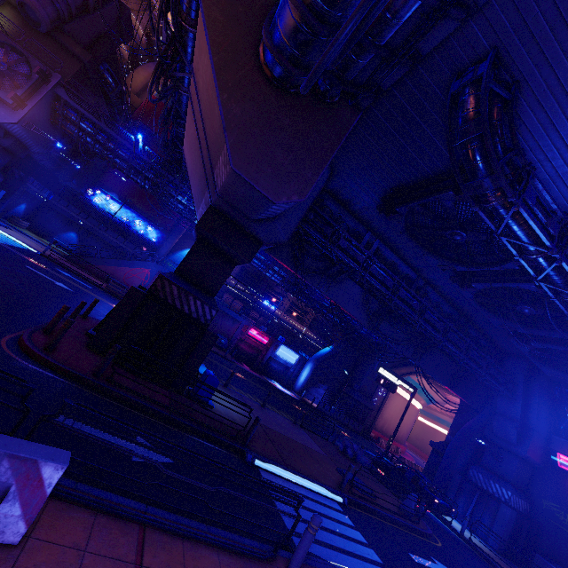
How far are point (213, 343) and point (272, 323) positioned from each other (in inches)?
1316

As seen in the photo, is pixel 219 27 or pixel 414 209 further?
pixel 414 209

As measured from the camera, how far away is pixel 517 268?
38.7 ft

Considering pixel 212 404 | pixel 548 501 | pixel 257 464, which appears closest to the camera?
pixel 257 464

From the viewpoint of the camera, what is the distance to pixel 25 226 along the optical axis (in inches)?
1256

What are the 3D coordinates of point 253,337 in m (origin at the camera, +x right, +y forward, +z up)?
(-4.09, 37.94, -7.17)

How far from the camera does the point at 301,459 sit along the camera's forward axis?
41.8 ft

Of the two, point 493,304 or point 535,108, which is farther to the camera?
point 493,304

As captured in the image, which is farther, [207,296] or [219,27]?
[207,296]

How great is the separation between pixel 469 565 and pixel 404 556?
259 inches

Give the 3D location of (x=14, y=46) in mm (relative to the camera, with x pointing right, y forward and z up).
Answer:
(-21088, 22234, 18587)

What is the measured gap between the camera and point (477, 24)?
696 centimetres

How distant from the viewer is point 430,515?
1817 centimetres

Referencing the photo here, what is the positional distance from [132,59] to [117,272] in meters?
47.2

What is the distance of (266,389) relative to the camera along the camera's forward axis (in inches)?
1092

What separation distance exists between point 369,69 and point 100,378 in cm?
1276

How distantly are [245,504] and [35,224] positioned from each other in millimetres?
41674

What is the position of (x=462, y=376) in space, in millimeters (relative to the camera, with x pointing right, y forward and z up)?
(15427, 24500, -8001)

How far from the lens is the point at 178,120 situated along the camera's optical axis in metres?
20.8

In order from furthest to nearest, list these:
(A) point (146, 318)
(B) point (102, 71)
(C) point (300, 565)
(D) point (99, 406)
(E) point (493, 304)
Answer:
(B) point (102, 71) → (E) point (493, 304) → (A) point (146, 318) → (D) point (99, 406) → (C) point (300, 565)

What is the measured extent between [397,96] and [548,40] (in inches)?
151

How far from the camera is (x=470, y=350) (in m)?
19.2

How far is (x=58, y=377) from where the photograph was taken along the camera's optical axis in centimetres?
776
